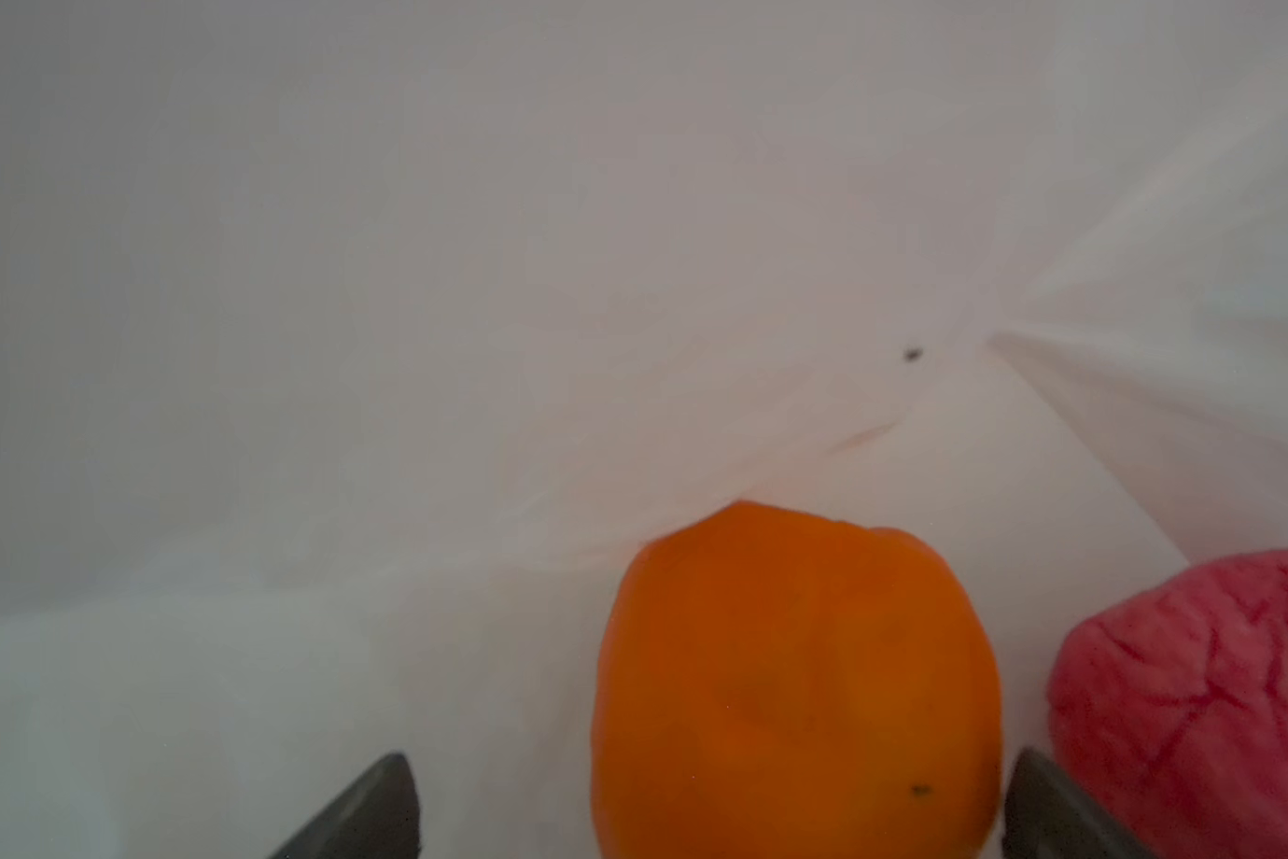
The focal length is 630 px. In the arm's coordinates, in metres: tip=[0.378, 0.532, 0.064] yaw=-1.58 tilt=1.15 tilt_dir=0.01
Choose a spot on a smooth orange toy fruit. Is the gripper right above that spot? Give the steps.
Smooth orange toy fruit: pixel (798, 685)
Spot straight below the gripper: (702, 789)
Gap right in the image ≈ 0.015 m
Gap up in the image ≈ 0.008 m
Image right, in the arm's axes = (cos(yaw), sin(yaw)) = (cos(-1.58), sin(-1.58)) = (-0.009, -1.000)
Image up, in the arm's axes = (-sin(yaw), cos(yaw)) = (1.000, -0.009)
Move = gap right * image right + gap up * image up = 0.015 * (-0.009, -1.000) + 0.008 * (1.000, -0.009) = (0.008, -0.015) m
New position = tip + move = (0.378, 0.532) + (0.008, -0.015) = (0.386, 0.517) m
Distance to move = sqrt(0.008^2 + (-0.015)^2) = 0.017 m
Lined up (within 0.02 m)? 0.017 < 0.02, so yes
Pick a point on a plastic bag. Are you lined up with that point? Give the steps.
Plastic bag: pixel (431, 206)
Spot straight below the gripper: (702, 789)
Gap right in the image ≈ -0.098 m
Gap up in the image ≈ 0.181 m
Image right, in the arm's axes = (cos(yaw), sin(yaw)) = (cos(-1.58), sin(-1.58)) = (-0.009, -1.000)
Image up, in the arm's axes = (-sin(yaw), cos(yaw)) = (1.000, -0.009)
Move = gap right * image right + gap up * image up = -0.098 * (-0.009, -1.000) + 0.181 * (1.000, -0.009) = (0.182, 0.096) m
New position = tip + move = (0.378, 0.532) + (0.182, 0.096) = (0.560, 0.628) m
Distance to move = sqrt(0.182^2 + 0.096^2) = 0.206 m
Lined up (within 0.02 m)? 0.206 >= 0.02, so no
